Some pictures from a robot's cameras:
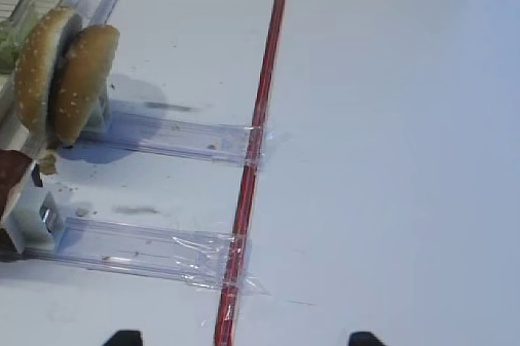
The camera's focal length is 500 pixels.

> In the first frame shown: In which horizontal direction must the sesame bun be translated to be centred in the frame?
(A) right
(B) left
A
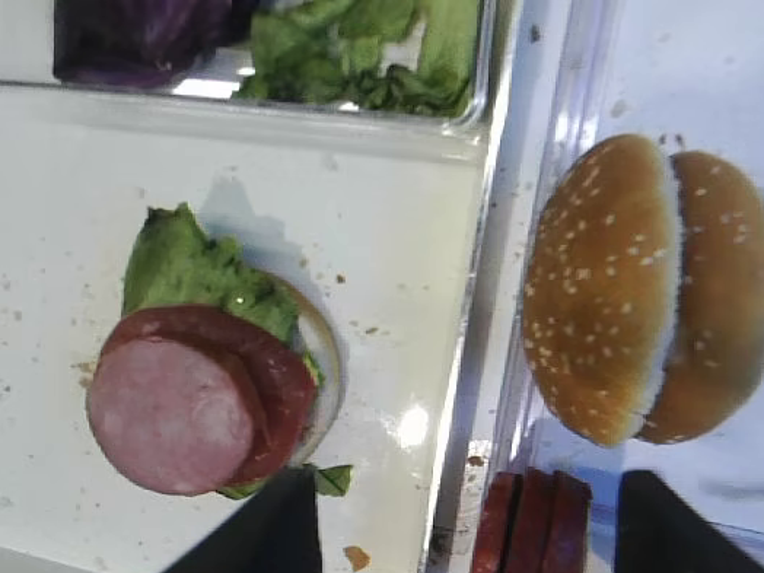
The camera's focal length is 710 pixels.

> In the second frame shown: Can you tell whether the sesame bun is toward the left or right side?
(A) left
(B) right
B
